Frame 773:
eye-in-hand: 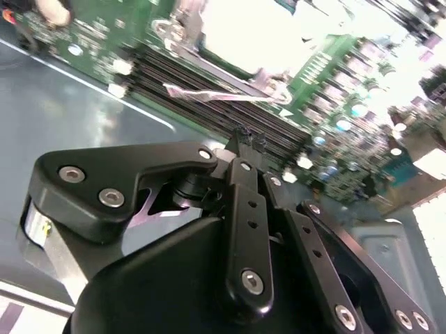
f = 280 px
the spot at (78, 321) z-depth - 4.9 centimetres
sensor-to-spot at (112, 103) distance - 20.9 centimetres
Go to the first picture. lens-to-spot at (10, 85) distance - 17.8 centimetres
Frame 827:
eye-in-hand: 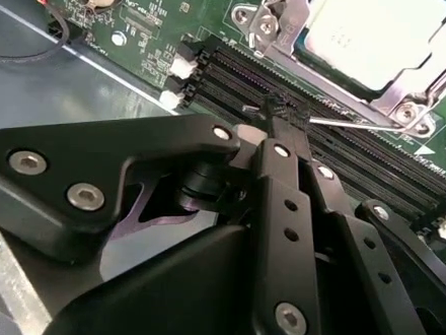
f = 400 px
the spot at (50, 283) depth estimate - 6.8 centimetres
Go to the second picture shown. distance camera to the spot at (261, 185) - 9.6 centimetres
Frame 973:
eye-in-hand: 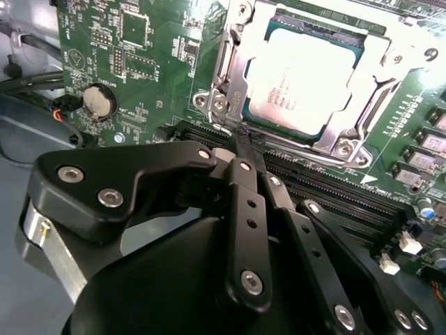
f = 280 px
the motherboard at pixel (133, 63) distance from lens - 16.0 centimetres
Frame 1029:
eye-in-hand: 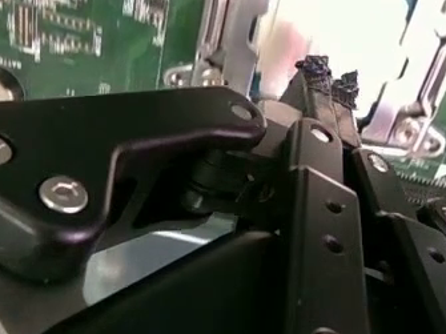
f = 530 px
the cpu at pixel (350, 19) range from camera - 15.6 centimetres
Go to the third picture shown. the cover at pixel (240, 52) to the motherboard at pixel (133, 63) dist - 6.7 centimetres
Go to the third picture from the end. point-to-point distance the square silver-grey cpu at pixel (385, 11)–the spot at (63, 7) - 15.9 centimetres
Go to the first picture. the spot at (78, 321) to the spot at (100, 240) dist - 2.3 centimetres
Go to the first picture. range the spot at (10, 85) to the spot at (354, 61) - 21.7 centimetres
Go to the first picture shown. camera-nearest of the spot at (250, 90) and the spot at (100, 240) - the spot at (100, 240)
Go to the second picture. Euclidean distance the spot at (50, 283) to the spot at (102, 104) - 14.6 centimetres
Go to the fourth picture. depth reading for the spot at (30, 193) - 7.3 centimetres
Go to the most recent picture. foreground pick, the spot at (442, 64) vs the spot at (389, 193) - the spot at (389, 193)
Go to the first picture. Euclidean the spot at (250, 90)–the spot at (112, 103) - 10.4 centimetres
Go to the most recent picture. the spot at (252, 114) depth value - 11.9 centimetres
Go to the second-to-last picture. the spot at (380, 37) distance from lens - 11.2 centimetres
